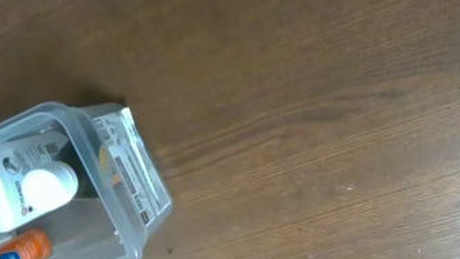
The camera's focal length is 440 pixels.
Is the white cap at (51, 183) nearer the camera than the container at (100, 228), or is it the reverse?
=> white cap
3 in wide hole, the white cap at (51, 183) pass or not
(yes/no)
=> Yes.
